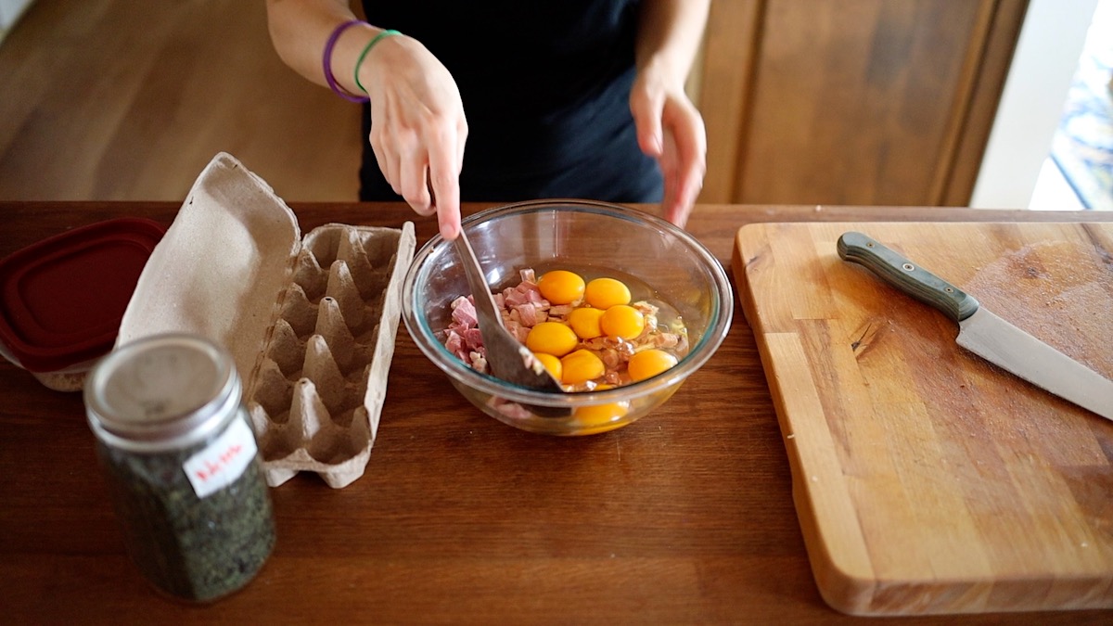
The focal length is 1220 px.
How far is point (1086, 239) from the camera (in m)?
0.979
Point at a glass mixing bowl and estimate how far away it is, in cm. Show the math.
Position in the image: (584, 255)
Edges: (402, 304), (731, 298)
Apparent size = √((731 − 402)² + (304 − 298)²) = 329 px
Actual size ≈ 24.8 cm
Depth = focal length × actual size ÷ apparent size = 1220 × 24.8 ÷ 329 = 92.0 cm
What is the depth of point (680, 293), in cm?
92.2
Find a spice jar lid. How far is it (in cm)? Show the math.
Position in the image: (161, 392)
Edges: (85, 409), (238, 376)
Apparent size = √((238 − 85)² + (409 − 376)²) = 157 px
Actual size ≈ 8.4 cm
Depth = focal length × actual size ÷ apparent size = 1220 × 8.4 ÷ 157 = 65.3 cm
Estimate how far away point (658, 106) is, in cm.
92.5
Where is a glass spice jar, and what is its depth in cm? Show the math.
Position in the image: (180, 464)
Edges: (145, 338), (218, 597)
Apparent size = √((218 − 145)² + (597 − 338)²) = 269 px
Actual size ≈ 14.8 cm
Depth = focal length × actual size ÷ apparent size = 1220 × 14.8 ÷ 269 = 67.1 cm
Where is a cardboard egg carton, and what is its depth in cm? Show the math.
Position in the image: (284, 316)
Edges: (194, 186), (371, 447)
Apparent size = √((371 − 194)² + (447 − 186)²) = 315 px
Actual size ≈ 22.3 cm
Depth = focal length × actual size ÷ apparent size = 1220 × 22.3 ÷ 315 = 86.4 cm
